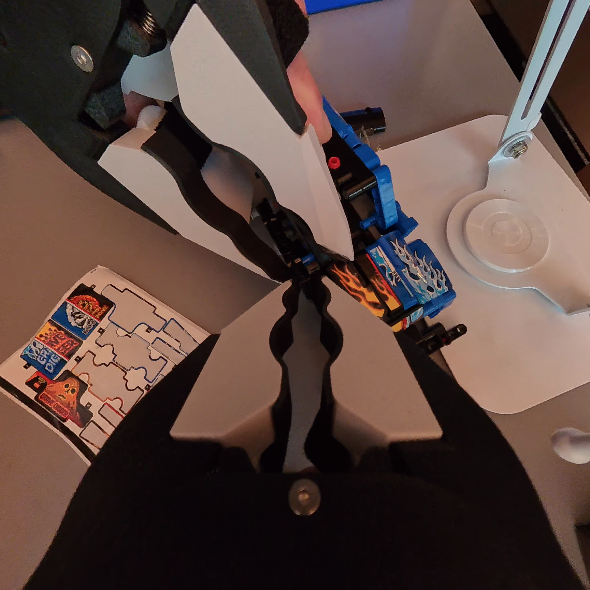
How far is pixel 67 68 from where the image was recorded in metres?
0.09

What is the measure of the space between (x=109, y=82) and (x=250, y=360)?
0.344ft

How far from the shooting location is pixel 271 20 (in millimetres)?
79

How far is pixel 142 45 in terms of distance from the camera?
3.32 inches

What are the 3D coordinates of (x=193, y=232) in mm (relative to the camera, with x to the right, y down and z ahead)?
(-47, -28, 133)

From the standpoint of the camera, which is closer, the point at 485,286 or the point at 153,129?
the point at 153,129

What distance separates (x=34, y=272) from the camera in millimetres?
229

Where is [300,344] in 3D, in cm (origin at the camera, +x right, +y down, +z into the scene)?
(0.4, 3.7, 19.7)

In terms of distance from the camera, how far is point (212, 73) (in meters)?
0.09

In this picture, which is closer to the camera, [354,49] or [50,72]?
[50,72]

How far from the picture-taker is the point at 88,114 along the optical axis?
0.11 meters

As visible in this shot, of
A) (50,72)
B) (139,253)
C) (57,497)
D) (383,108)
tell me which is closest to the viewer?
(50,72)

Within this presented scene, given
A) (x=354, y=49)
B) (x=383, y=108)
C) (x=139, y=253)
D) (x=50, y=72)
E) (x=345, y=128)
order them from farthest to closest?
(x=354, y=49) > (x=383, y=108) > (x=139, y=253) > (x=345, y=128) > (x=50, y=72)

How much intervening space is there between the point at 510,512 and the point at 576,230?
0.26m

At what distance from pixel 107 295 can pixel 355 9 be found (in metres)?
0.39

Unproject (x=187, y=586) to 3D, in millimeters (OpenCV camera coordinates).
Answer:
(-15, 42, 38)

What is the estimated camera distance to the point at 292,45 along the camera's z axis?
9.1 cm

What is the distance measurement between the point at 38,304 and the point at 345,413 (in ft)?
0.85

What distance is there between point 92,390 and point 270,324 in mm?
172

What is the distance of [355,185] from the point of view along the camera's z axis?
5.12 inches

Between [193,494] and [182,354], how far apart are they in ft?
0.54

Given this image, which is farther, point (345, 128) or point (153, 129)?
point (345, 128)

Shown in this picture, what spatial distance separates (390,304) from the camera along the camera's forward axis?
0.448 feet
